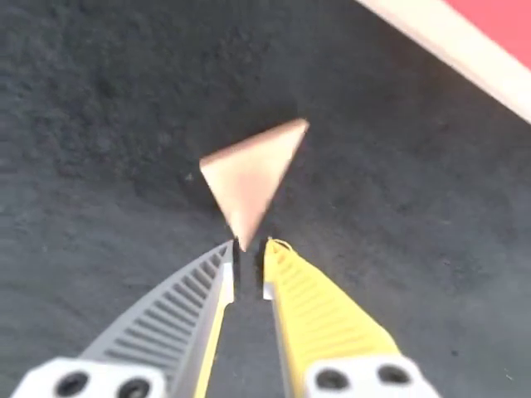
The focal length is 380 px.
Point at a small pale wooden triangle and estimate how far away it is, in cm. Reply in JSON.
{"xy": [254, 170], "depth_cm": 12.1}
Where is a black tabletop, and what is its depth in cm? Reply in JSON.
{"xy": [99, 124], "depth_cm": 10.7}
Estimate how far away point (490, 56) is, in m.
0.117
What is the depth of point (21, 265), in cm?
12.3
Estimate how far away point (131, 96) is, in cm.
10.5
